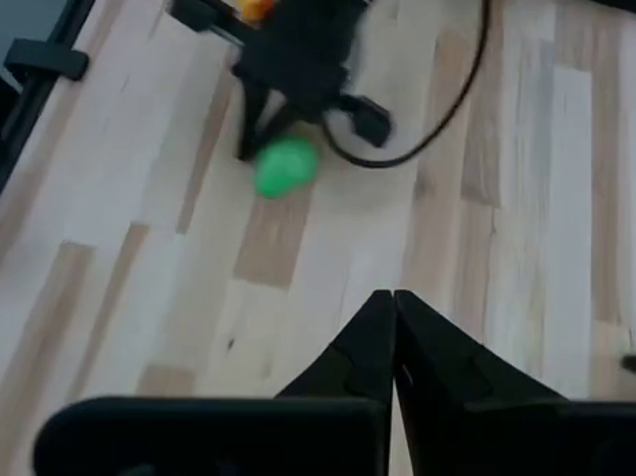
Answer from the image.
How wide must the gripper open to fit around the green fruit at pixel (288, 157)? Reply in plain English. -> 4.0 cm or so.
How long is the green fruit at pixel (288, 157) from one end to the other? Reply in plain English. -> Maybe 5.7 cm.
